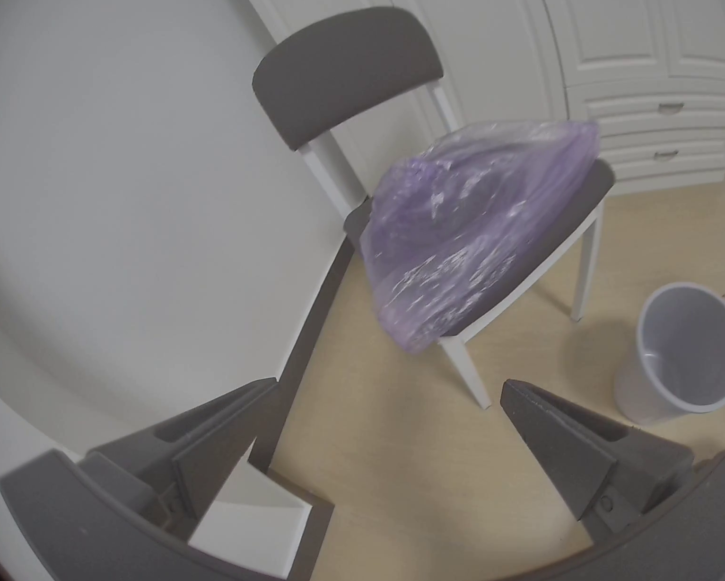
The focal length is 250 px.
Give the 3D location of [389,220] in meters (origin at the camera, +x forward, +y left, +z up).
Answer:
(0.334, -0.038, 0.097)

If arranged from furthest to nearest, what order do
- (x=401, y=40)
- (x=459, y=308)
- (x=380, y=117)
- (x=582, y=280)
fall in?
1. (x=380, y=117)
2. (x=582, y=280)
3. (x=401, y=40)
4. (x=459, y=308)

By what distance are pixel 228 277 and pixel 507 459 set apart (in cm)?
86.3

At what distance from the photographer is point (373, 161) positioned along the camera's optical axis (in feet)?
2.76

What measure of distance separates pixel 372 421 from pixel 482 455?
0.30 metres

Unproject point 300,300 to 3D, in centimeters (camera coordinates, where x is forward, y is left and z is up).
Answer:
(92.0, 23.5, -3.9)

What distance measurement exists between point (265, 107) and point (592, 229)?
624mm

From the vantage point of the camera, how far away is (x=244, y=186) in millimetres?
742

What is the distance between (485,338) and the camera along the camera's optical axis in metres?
0.62

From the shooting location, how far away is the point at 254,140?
76.1 centimetres

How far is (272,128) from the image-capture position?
82.0 centimetres

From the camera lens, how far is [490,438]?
1.544 feet

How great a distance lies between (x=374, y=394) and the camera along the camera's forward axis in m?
0.70

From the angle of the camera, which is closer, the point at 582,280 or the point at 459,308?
the point at 459,308

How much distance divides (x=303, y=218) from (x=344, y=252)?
0.27 metres

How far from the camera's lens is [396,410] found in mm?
636

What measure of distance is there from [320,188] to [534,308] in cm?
95.9

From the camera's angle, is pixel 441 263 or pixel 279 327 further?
pixel 279 327

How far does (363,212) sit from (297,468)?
2.471 feet

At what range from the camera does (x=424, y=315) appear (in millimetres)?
204

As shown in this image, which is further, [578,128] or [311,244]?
[311,244]

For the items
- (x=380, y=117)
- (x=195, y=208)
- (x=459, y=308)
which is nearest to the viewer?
(x=459, y=308)

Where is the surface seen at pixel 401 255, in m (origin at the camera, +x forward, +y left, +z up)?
(0.262, -0.042, 0.037)
